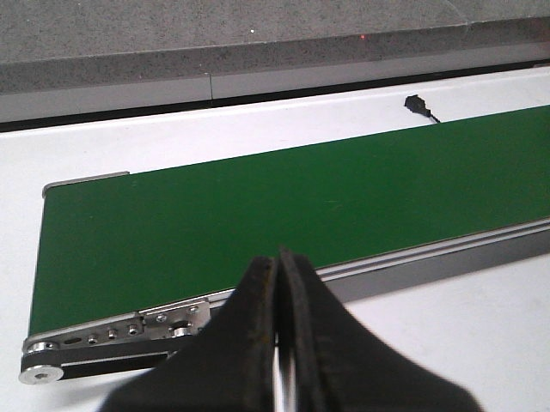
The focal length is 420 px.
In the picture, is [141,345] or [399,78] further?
[399,78]

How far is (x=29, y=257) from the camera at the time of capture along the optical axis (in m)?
0.426

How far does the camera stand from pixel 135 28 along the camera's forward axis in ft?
1.836

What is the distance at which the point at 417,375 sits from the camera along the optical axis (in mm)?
63

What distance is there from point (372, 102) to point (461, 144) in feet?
0.641

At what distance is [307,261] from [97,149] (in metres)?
0.488

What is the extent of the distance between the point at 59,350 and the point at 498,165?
1.401 feet

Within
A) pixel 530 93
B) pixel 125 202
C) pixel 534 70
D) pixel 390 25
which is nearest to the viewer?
pixel 125 202

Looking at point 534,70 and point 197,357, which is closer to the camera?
point 197,357

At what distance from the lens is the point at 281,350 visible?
0.370 ft

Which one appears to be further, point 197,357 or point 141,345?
point 141,345

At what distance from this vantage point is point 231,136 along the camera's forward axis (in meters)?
0.565

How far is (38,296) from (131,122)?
1.013 ft

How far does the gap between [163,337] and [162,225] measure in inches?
3.71

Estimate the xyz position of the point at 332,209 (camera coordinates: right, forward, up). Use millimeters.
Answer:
(52, 390, -21)

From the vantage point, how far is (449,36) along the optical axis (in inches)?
23.90

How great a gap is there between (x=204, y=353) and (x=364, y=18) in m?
0.613

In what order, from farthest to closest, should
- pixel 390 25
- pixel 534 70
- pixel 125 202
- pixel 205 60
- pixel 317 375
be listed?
pixel 534 70 → pixel 390 25 → pixel 205 60 → pixel 125 202 → pixel 317 375

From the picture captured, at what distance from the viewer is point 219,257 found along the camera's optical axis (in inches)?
13.87

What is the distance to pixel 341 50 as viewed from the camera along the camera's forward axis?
584 millimetres

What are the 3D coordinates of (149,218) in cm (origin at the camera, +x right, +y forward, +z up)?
(-11.3, 37.7, -2.8)

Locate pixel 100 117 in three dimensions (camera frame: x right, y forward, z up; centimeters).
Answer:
(-24.1, 58.1, 9.6)

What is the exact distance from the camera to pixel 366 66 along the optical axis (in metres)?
0.620
